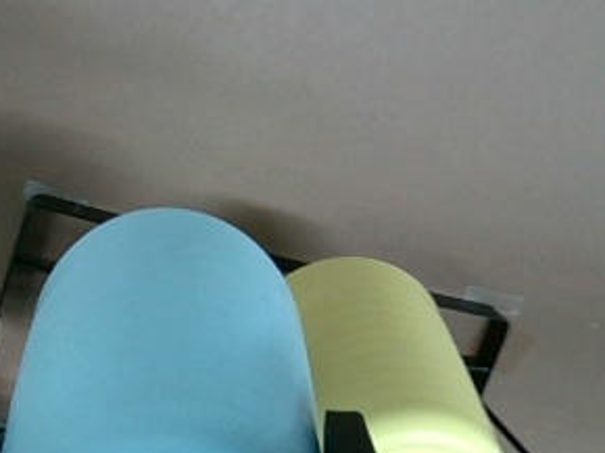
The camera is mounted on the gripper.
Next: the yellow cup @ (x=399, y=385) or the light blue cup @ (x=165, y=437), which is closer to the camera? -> the light blue cup
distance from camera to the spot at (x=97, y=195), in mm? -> Maybe 334 millimetres.
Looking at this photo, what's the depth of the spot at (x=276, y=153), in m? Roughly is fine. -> Around 0.35 metres.
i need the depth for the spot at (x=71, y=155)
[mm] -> The depth is 325 millimetres.
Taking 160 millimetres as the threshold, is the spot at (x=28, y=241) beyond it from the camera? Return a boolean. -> true
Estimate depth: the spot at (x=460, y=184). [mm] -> About 381 millimetres.
